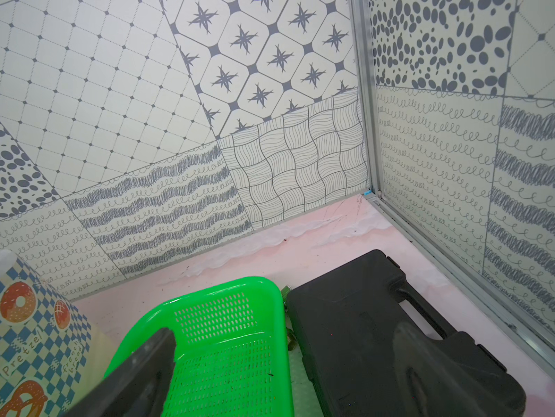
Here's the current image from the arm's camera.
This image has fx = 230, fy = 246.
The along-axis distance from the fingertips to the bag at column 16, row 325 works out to twelve centimetres.
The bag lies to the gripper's left.
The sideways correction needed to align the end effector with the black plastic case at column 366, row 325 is eleven centimetres right.
